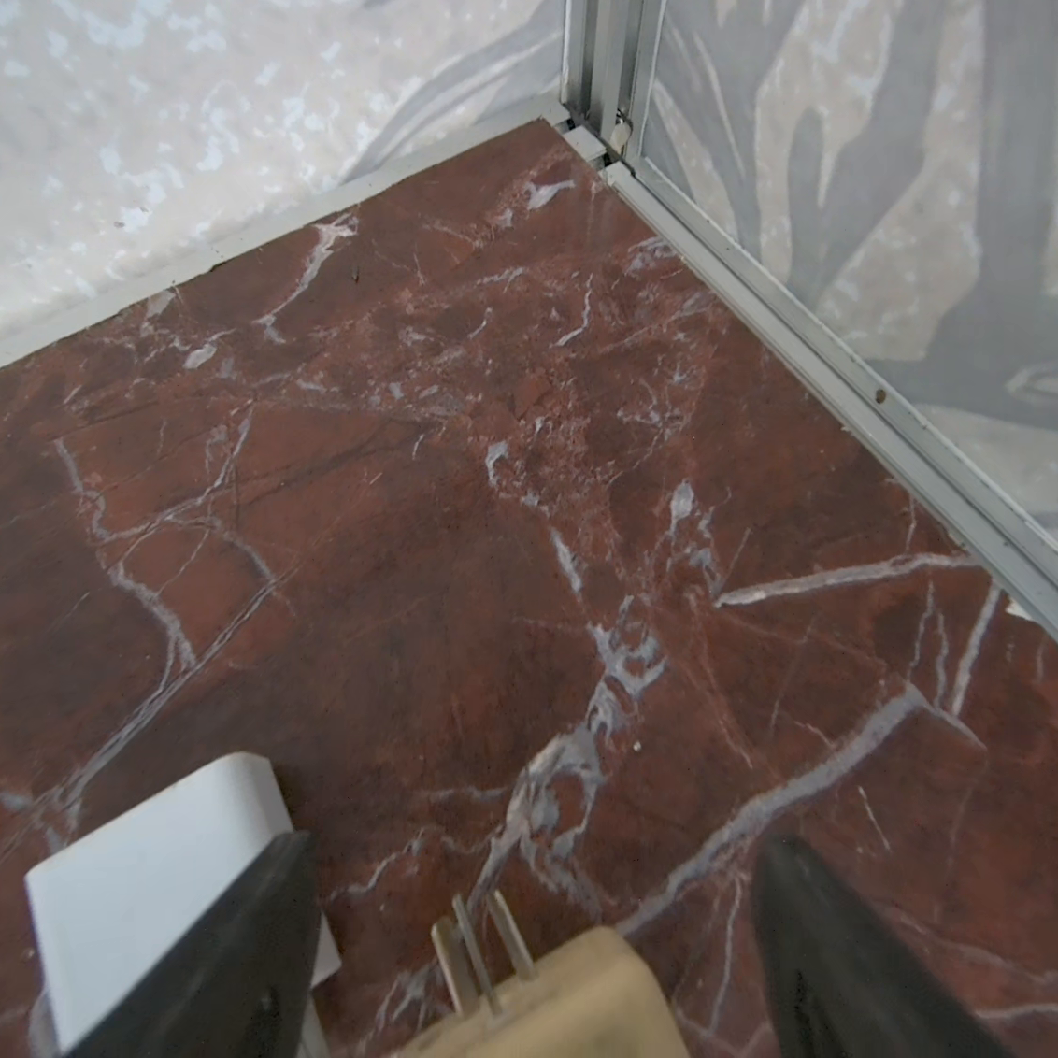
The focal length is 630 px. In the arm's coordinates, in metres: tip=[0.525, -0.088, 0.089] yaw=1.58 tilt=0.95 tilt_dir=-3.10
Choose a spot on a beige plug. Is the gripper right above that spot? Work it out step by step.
Beige plug: pixel (571, 994)
Where the gripper would land: (549, 860)
Offset right in the picture: about 0.005 m
Offset up in the picture: about -0.019 m
Picture right, in the arm's axes = (cos(yaw), sin(yaw)) = (cos(1.58), sin(1.58)) = (-0.009, 1.000)
Picture up, in the arm's axes = (-sin(yaw), cos(yaw)) = (-1.000, -0.009)
Move = offset right * picture right + offset up * picture up = 0.005 * (-0.009, 1.000) + (-0.019) * (-1.000, -0.009) = (0.019, 0.005) m
Goal = tip + move = (0.525, -0.088) + (0.019, 0.005) = (0.544, -0.083) m
Length of the move = sqrt(0.019^2 + 0.005^2) = 0.01965 m
Lined up (within 0.02 m)? 0.01965 < 0.02, so yes
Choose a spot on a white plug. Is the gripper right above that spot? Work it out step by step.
White plug: pixel (164, 896)
Where the gripper would land: (549, 860)
Offset right in the picture: about -0.082 m
Offset up in the picture: about -0.007 m
Picture right, in the arm's axes = (cos(yaw), sin(yaw)) = (cos(1.58), sin(1.58)) = (-0.009, 1.000)
Picture up, in the arm's axes = (-sin(yaw), cos(yaw)) = (-1.000, -0.009)
Move = offset right * picture right + offset up * picture up = -0.082 * (-0.009, 1.000) + (-0.007) * (-1.000, -0.009) = (0.008, -0.082) m
Goal = tip + move = (0.525, -0.088) + (0.008, -0.082) = (0.533, -0.170) m
Length of the move = sqrt(0.008^2 + (-0.082)^2) = 0.082 m
Lined up (within 0.02 m)? 0.082 >= 0.02, so no
